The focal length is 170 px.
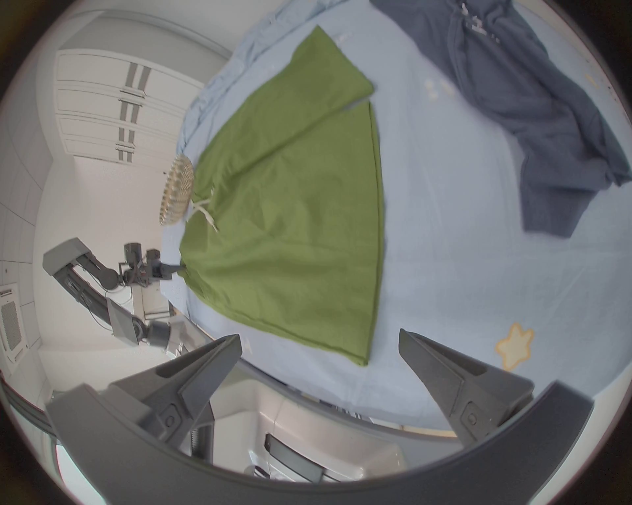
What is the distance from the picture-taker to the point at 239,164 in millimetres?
242

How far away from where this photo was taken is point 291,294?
0.575ft

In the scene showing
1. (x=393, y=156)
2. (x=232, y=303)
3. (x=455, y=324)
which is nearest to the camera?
(x=455, y=324)

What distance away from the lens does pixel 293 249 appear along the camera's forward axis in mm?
186

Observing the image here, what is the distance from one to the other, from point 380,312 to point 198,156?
0.76 meters

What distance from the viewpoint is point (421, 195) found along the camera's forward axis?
0.12 meters

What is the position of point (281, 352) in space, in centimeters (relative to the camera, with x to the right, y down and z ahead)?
(-4.3, 13.0, 20.0)

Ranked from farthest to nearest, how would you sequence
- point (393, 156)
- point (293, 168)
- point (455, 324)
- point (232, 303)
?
1. point (232, 303)
2. point (293, 168)
3. point (393, 156)
4. point (455, 324)

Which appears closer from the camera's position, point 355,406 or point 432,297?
point 432,297

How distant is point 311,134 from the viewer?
185 millimetres

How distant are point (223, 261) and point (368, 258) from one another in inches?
8.39

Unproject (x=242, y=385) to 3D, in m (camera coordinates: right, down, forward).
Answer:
(-0.115, 0.208, 0.214)

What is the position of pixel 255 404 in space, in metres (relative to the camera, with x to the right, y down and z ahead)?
(-0.084, 0.216, 0.185)

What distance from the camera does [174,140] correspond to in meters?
1.24

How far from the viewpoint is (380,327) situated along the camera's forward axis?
0.14 metres

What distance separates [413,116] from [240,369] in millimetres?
404

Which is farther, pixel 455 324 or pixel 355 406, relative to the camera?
pixel 355 406

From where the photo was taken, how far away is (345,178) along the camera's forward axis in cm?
15.8

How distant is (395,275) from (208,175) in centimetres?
42.7

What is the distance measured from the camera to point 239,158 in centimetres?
23.7

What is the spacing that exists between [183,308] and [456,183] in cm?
72.0

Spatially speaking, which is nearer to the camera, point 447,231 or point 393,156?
point 447,231

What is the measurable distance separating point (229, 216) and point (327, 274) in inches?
6.59
